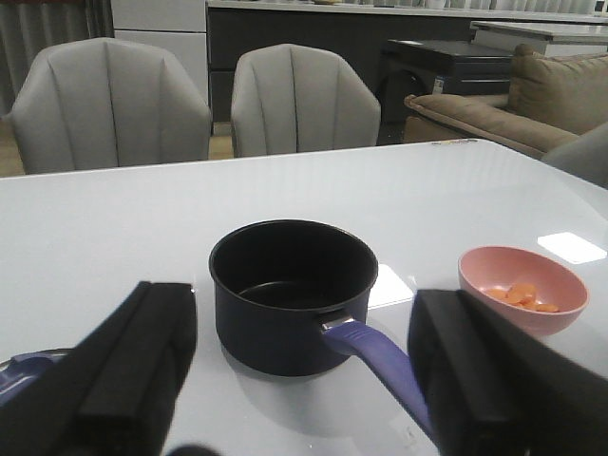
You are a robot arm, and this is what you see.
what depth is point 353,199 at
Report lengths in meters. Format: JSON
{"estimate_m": 0.817}
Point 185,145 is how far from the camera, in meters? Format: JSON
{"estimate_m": 1.288}
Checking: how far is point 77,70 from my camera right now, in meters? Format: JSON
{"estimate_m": 1.207}
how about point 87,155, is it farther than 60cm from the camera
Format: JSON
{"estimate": true}
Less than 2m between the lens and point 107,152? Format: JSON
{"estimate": true}
